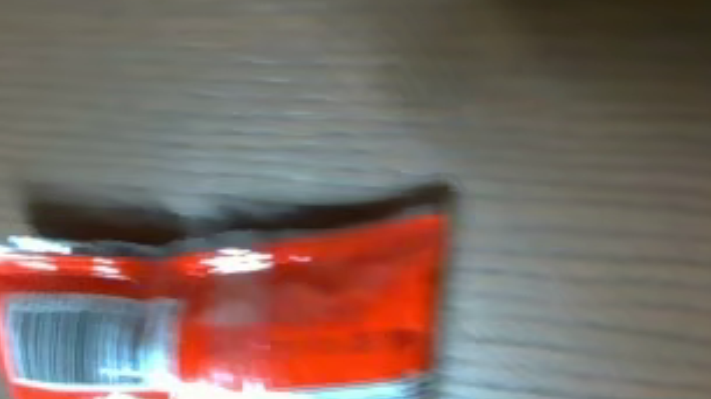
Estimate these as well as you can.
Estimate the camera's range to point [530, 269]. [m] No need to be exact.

About 0.17 metres.

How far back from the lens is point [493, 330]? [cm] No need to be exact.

About 17 centimetres.

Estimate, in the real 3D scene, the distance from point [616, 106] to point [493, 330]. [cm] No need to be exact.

About 5 centimetres.

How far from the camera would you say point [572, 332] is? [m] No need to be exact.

About 0.17 metres.

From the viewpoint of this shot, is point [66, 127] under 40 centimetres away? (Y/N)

Y.

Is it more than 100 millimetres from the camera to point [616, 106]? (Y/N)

Y.

